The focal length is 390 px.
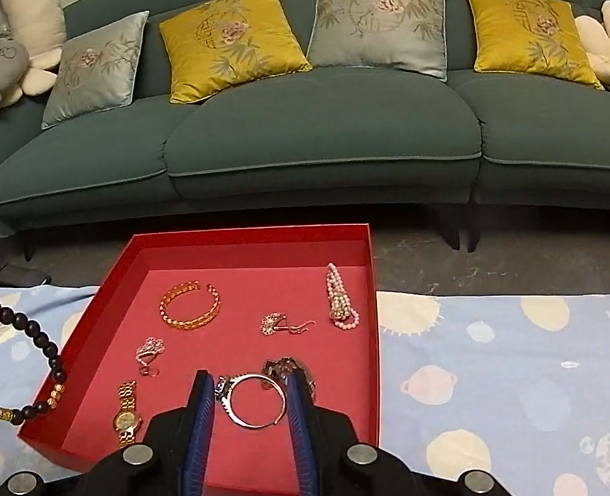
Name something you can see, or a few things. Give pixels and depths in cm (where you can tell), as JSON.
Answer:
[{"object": "gold watch", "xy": [125, 414], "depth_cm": 25.0}, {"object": "silver ring", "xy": [254, 400]}, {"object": "dark bead bracelet", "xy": [21, 362]}, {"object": "pearl strand", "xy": [339, 295]}, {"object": "gold bangle", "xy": [189, 304]}]

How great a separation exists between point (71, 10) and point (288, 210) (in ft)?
4.293

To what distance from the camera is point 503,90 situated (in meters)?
0.807

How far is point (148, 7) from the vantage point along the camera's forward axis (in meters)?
1.184

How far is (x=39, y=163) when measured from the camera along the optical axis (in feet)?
2.929

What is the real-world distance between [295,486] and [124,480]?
0.598ft

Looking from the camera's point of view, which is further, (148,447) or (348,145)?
(348,145)

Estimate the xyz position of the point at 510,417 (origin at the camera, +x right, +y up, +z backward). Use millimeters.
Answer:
(149, -114, -227)

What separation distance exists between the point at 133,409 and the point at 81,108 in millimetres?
1194

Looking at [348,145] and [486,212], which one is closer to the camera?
[348,145]

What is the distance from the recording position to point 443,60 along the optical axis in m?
0.975

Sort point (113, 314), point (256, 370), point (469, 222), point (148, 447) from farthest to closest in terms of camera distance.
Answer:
point (469, 222) > point (113, 314) > point (256, 370) > point (148, 447)

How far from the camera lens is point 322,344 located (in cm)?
30.2

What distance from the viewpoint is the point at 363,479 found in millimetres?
69

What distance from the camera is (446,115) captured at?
75.4cm

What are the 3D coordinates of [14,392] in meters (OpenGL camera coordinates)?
(-0.268, -0.133, -0.269)

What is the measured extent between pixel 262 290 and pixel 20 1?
1.826 m

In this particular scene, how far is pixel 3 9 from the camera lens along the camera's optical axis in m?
1.143
